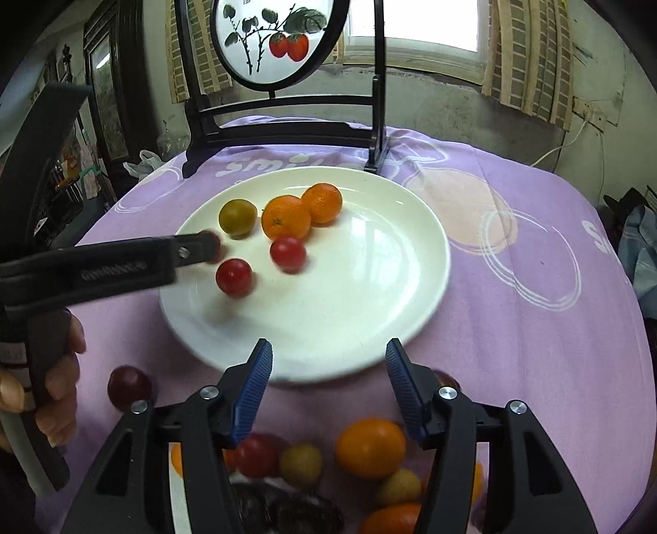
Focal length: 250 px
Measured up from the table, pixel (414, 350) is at 0in.
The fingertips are 2in off the table.
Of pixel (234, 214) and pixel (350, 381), pixel (234, 214) is higher.
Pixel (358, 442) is 1in above the table.
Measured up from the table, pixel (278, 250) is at 1in.
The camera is 7in above the table.
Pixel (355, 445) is 1in above the table.
